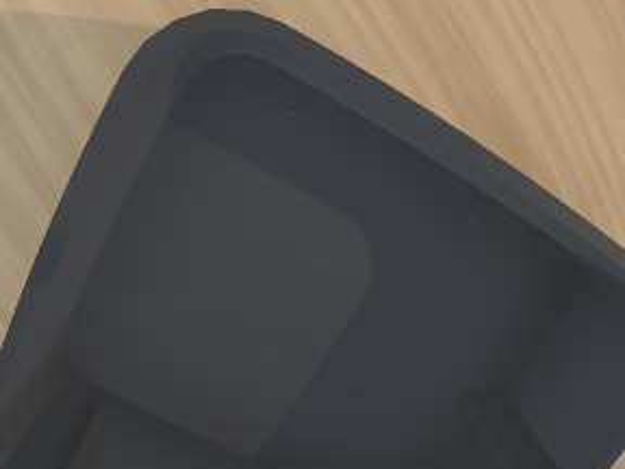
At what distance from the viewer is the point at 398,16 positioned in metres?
0.20

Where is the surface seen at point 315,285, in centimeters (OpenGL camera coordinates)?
(0.1, -2.1, -21.8)

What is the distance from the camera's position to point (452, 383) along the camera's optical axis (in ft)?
0.78

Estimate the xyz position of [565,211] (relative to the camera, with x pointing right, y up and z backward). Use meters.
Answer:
(0.072, 0.006, -0.140)

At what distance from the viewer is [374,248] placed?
0.22 m

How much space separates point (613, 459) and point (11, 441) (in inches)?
8.47

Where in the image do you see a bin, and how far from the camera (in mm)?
(317, 324), 223 mm

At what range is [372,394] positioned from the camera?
23.4 centimetres

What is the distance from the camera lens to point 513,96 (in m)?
0.21

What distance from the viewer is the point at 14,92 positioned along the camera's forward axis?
18.8cm

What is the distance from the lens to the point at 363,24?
0.20m

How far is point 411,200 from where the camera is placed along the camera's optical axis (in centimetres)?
21.3
